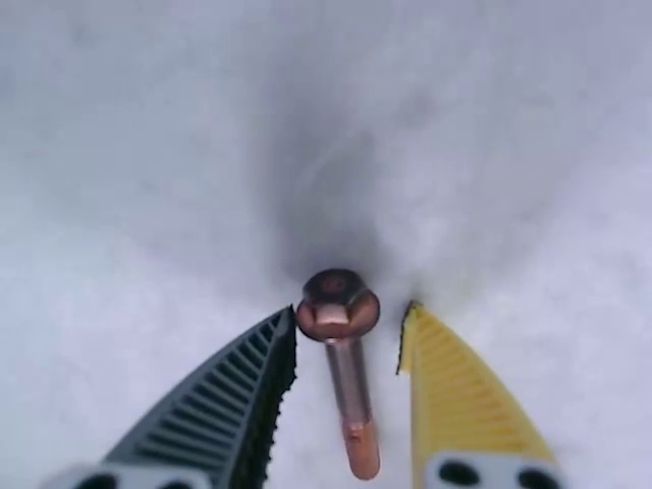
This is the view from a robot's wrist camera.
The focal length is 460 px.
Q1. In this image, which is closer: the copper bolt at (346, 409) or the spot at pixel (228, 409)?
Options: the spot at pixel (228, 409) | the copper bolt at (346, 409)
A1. the spot at pixel (228, 409)

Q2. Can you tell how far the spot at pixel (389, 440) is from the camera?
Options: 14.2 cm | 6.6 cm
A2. 14.2 cm

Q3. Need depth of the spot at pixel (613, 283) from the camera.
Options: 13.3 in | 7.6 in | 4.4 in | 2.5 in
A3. 4.4 in

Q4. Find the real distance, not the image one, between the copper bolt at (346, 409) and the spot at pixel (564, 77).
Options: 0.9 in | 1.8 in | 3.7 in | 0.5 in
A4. 3.7 in

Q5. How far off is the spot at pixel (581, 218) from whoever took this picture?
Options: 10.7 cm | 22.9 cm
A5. 10.7 cm

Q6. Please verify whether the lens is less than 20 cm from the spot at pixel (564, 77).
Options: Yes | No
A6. Yes

